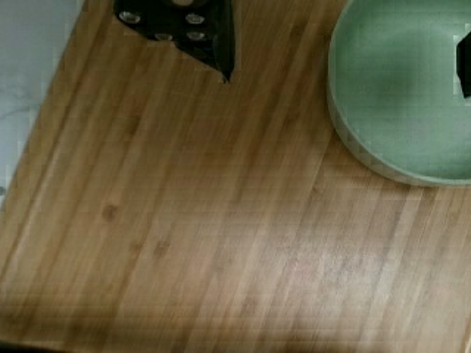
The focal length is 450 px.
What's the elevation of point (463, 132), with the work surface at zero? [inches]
0.9 in
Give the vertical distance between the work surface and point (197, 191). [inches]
0.6 in
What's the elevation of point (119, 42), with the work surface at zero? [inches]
0.7 in
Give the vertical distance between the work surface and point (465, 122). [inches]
0.9 in
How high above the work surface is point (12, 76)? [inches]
0.0 in
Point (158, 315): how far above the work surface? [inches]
0.6 in
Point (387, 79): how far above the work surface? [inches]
0.9 in
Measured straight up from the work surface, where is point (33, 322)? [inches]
0.6 in
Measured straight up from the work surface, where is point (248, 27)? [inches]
0.6 in
